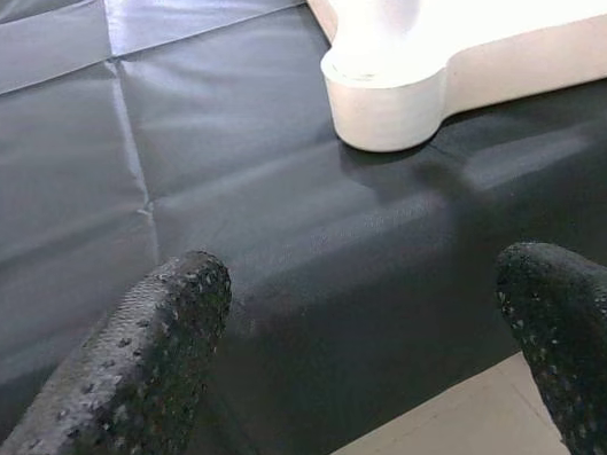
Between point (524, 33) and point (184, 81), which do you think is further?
point (184, 81)

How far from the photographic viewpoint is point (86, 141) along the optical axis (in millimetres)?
282

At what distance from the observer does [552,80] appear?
8.61 inches

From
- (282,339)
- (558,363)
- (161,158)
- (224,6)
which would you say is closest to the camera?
(558,363)

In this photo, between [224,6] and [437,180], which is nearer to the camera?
[437,180]

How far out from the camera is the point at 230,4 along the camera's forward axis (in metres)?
0.42

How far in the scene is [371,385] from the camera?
0.21 m

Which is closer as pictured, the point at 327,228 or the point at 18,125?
the point at 327,228

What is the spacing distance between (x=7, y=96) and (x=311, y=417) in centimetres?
32.3

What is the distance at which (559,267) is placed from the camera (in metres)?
0.08

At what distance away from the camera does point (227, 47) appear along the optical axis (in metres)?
0.35

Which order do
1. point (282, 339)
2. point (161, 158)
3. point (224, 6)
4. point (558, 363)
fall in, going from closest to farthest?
point (558, 363), point (282, 339), point (161, 158), point (224, 6)

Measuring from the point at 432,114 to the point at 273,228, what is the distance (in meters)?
0.09

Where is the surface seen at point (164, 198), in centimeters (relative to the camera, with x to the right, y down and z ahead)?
(-6.6, -1.4, 22.6)

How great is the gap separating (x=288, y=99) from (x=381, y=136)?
0.08m

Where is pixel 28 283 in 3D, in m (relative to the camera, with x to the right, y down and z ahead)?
(-0.115, 0.023, 0.200)

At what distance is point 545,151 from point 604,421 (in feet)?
0.52

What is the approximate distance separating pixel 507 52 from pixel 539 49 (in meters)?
0.01

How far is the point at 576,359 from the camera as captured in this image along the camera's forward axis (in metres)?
0.07

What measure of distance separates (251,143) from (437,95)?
98 mm

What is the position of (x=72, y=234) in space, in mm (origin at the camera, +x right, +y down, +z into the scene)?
(-106, 3, 219)

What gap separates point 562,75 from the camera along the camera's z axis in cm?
21.8

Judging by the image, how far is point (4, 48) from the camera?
0.44 m
